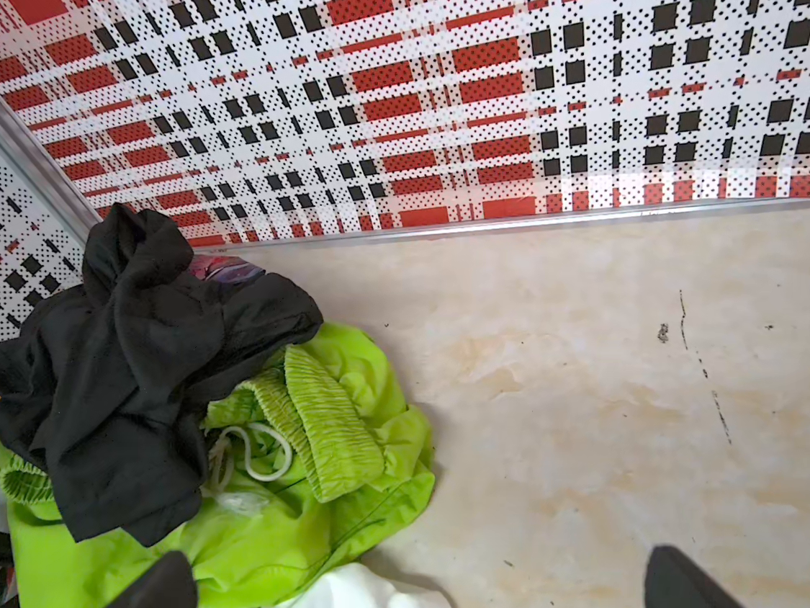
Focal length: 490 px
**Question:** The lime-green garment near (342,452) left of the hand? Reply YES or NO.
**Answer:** YES

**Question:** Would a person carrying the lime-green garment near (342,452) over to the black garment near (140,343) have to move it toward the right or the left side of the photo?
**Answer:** Left

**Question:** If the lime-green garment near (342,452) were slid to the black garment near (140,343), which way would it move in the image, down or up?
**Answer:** Up

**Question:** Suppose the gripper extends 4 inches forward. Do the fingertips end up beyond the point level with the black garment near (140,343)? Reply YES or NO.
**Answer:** NO

